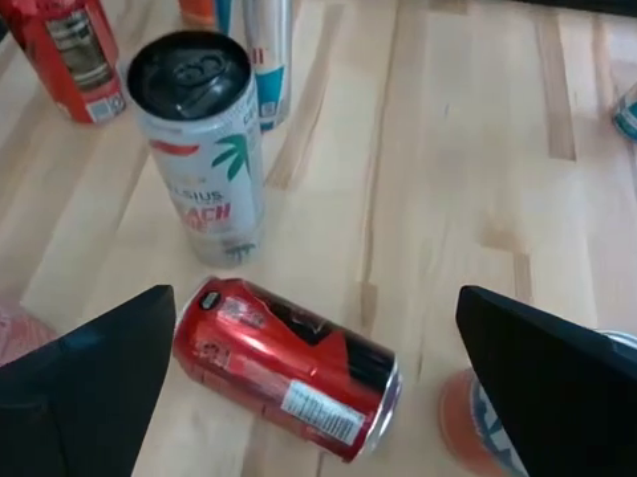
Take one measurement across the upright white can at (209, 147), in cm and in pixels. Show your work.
Actual size ~ 5.1 cm
Opposite edges: (158, 165), (259, 130)
Size in pixels = sqrt((259 - 158)**2 + (165 - 130)**2) = 107 px
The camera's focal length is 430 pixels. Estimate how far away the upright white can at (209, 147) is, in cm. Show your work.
Depth = focal length * actual size / size in pixels = 430 * 5.1 / 107 = 20.5 cm
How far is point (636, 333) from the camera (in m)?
0.293
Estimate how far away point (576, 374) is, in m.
0.070
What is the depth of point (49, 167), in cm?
35.1
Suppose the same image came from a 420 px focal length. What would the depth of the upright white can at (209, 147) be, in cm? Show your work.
Depth = focal length * actual size / size in pixels = 420 * 5.1 / 107 = 20.0 cm
